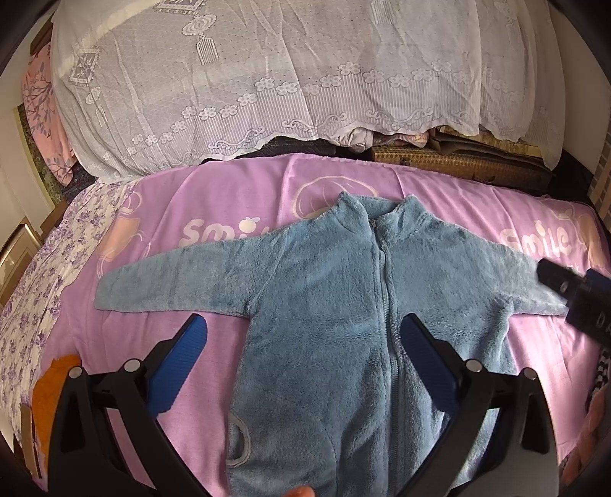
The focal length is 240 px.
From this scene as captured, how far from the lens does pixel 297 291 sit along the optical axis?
0.938 feet

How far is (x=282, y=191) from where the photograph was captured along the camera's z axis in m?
0.446

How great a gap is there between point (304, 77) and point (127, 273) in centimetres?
58.1

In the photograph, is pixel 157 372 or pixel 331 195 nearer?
pixel 157 372

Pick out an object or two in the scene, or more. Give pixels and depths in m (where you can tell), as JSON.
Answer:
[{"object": "white lace cover", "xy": [267, 77]}, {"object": "blue fleece jacket", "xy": [336, 306], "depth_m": 0.265}, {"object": "purple blanket", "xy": [237, 207], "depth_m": 0.431}, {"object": "floral sheet", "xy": [34, 275]}]

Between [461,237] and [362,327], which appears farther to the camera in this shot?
[461,237]

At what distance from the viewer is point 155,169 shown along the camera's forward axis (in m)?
0.643

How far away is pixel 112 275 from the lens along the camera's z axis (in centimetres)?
33.0

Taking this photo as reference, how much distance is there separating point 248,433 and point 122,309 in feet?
0.902

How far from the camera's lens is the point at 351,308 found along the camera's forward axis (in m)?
0.261

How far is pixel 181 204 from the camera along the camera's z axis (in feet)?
1.484

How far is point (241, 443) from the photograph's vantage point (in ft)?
0.574

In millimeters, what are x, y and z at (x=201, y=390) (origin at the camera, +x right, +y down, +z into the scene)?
(-118, 160, 222)

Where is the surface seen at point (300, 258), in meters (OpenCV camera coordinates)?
(-0.002, 0.008, 0.322)

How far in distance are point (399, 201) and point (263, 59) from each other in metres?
0.478

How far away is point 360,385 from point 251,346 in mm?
125

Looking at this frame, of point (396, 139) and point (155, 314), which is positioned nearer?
point (155, 314)

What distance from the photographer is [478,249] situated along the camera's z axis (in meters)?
0.298
